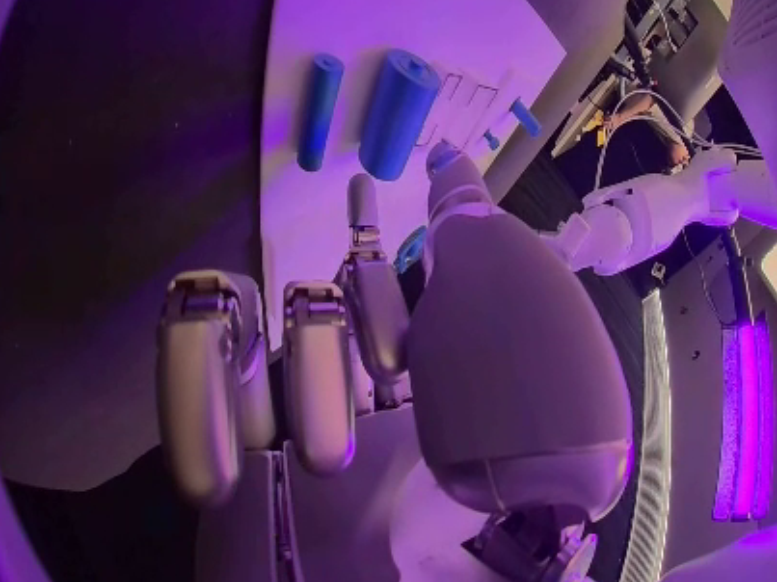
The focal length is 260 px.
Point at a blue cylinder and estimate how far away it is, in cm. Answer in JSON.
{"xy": [407, 87], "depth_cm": 11.9}
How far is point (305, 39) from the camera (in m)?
0.090
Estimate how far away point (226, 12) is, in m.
0.062
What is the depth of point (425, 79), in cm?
12.1
